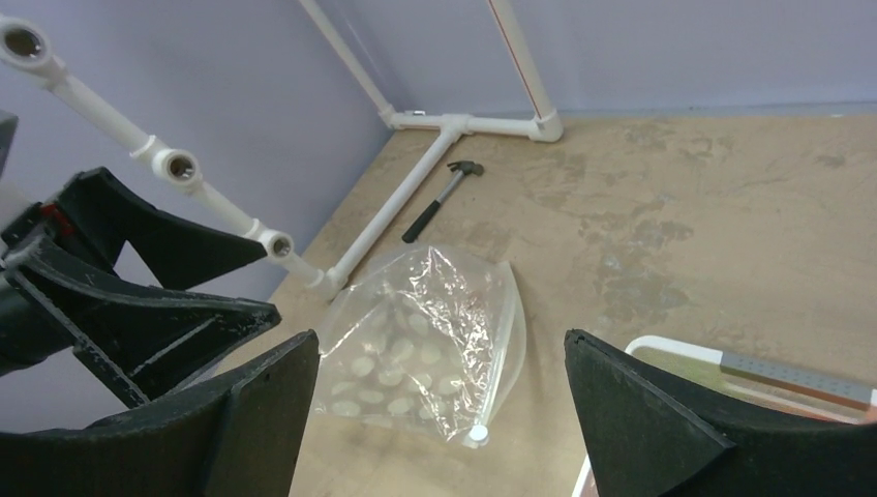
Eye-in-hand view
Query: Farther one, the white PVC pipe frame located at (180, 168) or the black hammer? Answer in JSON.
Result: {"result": "black hammer"}
